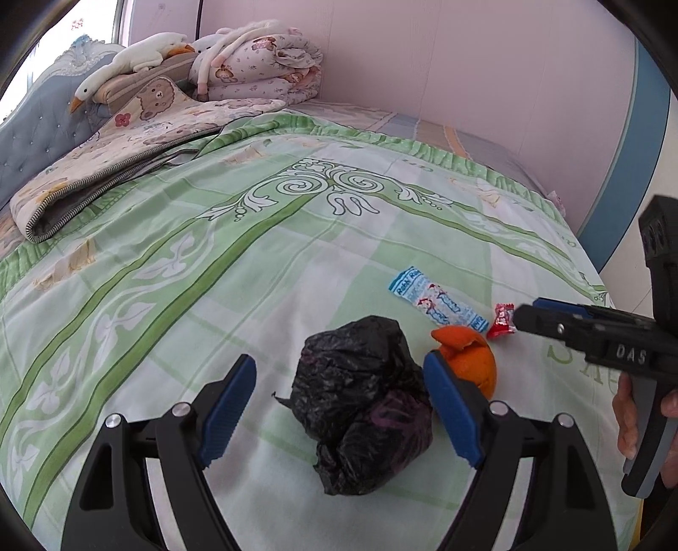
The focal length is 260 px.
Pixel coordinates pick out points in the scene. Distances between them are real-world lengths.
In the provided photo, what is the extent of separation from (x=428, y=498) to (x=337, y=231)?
24.1 centimetres

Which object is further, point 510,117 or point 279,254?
point 510,117

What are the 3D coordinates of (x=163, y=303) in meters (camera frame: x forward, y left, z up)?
(0.172, 0.139, -0.011)

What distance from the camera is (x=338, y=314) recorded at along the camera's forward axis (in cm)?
18.9

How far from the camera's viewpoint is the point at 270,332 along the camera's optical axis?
172 millimetres

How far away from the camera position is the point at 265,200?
0.296m

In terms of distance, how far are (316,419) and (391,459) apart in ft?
0.119

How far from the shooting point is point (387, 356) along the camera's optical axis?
4.29 inches

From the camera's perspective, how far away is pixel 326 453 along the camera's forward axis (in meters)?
0.095

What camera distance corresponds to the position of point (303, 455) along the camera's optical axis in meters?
0.117

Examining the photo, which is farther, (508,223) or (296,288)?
(508,223)

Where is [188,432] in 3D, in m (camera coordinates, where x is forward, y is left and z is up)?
(0.062, 0.047, -0.045)

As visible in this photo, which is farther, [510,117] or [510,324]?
[510,117]

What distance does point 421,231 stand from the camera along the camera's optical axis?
28.5 centimetres

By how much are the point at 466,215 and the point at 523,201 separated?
251mm

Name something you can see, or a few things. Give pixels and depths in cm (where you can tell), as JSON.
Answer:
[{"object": "blue-and-white wrapper", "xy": [436, 303], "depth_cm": 18.8}, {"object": "crumpled black plastic bag", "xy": [360, 402], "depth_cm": 9.7}, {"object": "pink wall", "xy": [466, 63]}, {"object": "green patterned bedsheet", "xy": [263, 271], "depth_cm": 21.0}, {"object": "folded bear-print quilt", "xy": [126, 156]}, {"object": "small red candy wrapper", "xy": [501, 319], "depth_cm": 17.3}]

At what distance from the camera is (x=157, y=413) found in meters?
0.115

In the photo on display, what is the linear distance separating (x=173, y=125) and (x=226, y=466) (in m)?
0.784
